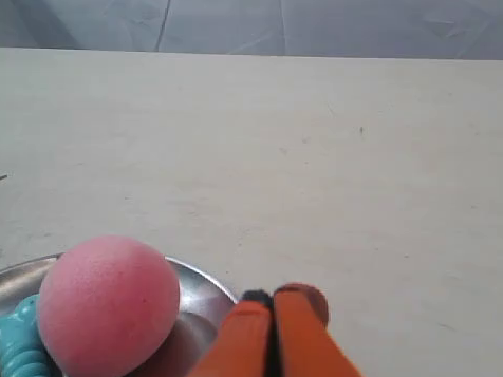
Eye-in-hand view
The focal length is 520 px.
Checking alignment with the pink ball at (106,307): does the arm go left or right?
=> Should be left.
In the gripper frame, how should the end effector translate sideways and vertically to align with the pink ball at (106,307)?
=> Move the gripper 3.4 in to the left and 3.2 in down.
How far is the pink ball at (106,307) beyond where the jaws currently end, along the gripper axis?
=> 5.2 in ahead.
